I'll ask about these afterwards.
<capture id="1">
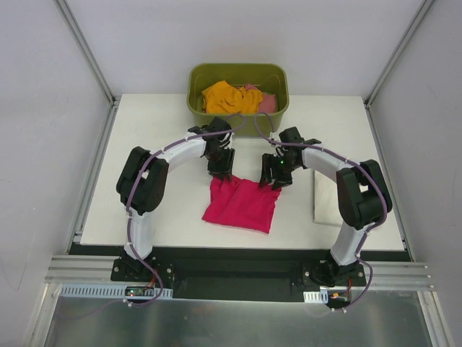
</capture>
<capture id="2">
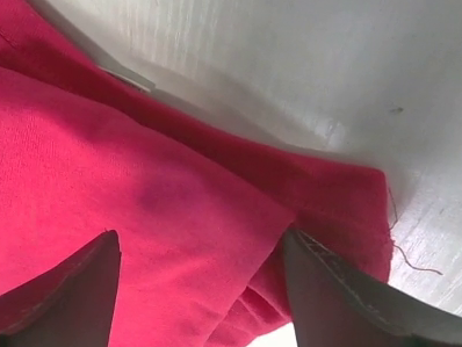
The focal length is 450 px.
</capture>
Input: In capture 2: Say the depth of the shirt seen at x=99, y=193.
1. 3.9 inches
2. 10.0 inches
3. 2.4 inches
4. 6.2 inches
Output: 4. 6.2 inches
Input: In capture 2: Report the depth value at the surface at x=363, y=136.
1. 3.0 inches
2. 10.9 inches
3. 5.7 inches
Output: 3. 5.7 inches
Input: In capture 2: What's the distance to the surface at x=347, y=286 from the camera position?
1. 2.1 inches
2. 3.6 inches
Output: 2. 3.6 inches
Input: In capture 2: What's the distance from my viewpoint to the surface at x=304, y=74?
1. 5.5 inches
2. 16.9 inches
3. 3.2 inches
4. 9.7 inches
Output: 1. 5.5 inches
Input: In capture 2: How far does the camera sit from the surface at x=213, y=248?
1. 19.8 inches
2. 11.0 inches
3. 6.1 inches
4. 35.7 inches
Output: 3. 6.1 inches
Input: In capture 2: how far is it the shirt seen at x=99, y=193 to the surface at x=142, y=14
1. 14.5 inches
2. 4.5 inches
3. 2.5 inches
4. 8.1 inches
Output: 3. 2.5 inches
